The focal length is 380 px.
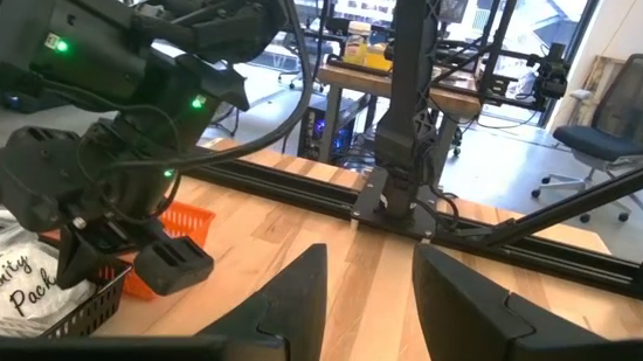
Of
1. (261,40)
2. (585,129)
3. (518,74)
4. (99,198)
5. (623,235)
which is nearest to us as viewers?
(99,198)

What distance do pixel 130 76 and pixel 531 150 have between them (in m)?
4.424

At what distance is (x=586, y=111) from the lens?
329.8 cm

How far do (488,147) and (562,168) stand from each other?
2.367ft

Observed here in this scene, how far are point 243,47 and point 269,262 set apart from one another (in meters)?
0.276

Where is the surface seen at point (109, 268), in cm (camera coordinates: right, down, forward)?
(-19.3, 8.0, 35.2)

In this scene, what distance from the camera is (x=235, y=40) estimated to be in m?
0.270

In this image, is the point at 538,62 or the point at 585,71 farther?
the point at 585,71

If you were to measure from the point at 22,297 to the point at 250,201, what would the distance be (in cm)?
31.4

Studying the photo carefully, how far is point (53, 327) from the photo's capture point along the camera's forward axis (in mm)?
291

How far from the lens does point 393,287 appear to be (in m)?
0.457

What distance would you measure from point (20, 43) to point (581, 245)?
72.3cm

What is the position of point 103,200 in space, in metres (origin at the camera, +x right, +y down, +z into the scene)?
(-0.143, 0.013, 0.255)

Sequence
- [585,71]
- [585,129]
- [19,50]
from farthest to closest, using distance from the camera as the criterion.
[585,71]
[585,129]
[19,50]

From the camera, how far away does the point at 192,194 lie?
1.966ft

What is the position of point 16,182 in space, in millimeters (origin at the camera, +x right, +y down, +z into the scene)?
(-179, 2, 231)

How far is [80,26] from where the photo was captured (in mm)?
223

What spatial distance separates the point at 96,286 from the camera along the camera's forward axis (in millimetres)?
357

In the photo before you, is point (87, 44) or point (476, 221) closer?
point (87, 44)

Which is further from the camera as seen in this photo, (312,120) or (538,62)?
(312,120)

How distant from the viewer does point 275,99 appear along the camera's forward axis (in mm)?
4121

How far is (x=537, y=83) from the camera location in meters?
1.653

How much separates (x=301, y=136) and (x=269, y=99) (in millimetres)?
1761
